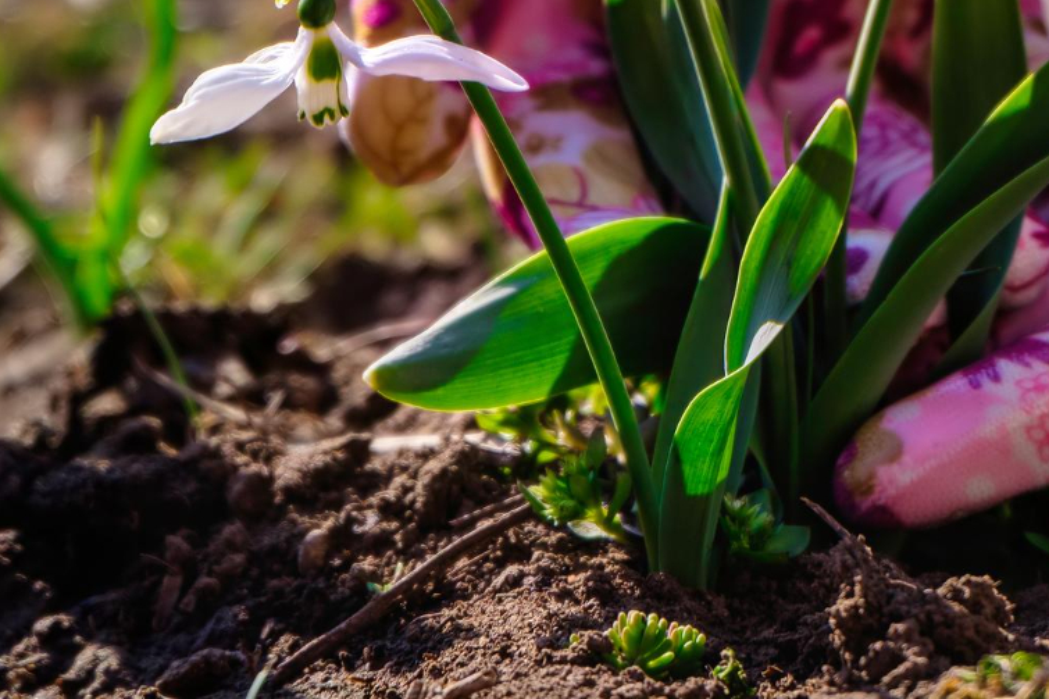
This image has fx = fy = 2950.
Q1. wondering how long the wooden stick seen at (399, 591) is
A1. At full length, the wooden stick seen at (399, 591) measures close to 0.044 m.

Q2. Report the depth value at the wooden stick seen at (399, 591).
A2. The range from the camera to the wooden stick seen at (399, 591) is 0.419 m.

